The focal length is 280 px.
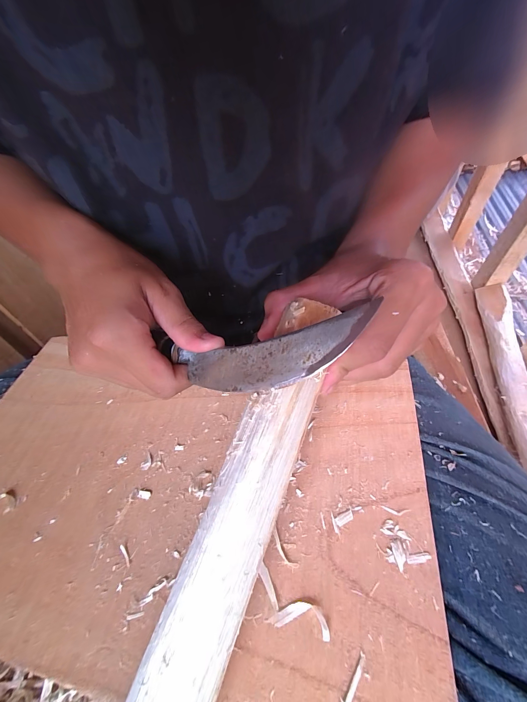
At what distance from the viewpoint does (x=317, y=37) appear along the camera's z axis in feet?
0.454

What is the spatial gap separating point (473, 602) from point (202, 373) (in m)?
0.178

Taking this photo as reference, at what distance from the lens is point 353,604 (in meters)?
0.130

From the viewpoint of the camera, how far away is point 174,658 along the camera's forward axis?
97 mm

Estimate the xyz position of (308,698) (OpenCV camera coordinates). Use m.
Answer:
(0.018, 0.141, 0.114)

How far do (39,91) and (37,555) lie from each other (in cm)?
26.3

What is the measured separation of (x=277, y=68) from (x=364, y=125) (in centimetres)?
6.8

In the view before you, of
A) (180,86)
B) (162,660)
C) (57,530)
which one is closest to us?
(162,660)

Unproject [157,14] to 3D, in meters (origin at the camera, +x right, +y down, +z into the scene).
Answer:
(-0.048, -0.154, 0.129)

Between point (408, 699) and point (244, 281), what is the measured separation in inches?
9.63

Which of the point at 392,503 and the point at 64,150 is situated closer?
the point at 392,503

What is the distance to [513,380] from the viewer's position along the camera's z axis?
0.375 meters

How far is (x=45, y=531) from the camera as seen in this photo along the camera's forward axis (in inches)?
6.64

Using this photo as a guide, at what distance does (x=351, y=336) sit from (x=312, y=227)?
148mm

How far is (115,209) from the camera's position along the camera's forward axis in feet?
0.677

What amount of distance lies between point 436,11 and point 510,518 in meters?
0.276

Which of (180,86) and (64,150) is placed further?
(64,150)

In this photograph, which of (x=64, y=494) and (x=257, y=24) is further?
(x=64, y=494)

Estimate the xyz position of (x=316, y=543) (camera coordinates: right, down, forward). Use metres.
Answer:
(0.028, 0.100, 0.147)

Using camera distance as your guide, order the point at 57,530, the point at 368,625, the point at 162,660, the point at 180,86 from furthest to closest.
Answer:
the point at 57,530
the point at 180,86
the point at 368,625
the point at 162,660

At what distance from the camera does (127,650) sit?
13.0 centimetres

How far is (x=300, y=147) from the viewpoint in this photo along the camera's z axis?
0.174 m

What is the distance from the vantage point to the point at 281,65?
14.1 cm
